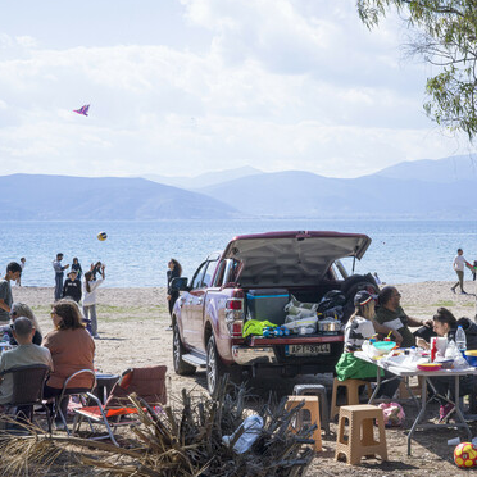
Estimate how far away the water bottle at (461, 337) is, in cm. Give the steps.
Opposite edges: (458, 325), (462, 352)
Physical size: about 28.1 cm
Size in pixels = sqrt((462 - 458)^2 + (352 - 325)^2) = 27 px
Focal length: about 840 px
Distance from the camera = focal length * physical size / size in pixels = 840 * 28.1 / 27 = 874.2 cm
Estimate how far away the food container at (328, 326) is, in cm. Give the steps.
Opposite edges: (317, 325), (342, 326)
Physical size: about 29.6 cm
Size in pixels = sqrt((342 - 317)^2 + (326 - 325)^2) = 25 px
Distance from the camera = focal length * physical size / size in pixels = 840 * 29.6 / 25 = 994.6 cm
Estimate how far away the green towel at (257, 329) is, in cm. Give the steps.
Opposite edges: (242, 329), (277, 325)
Physical size: about 40.7 cm
Size in pixels = sqrt((277 - 242)^2 + (329 - 325)^2) = 35 px
Distance from the camera = focal length * physical size / size in pixels = 840 * 40.7 / 35 = 976.8 cm
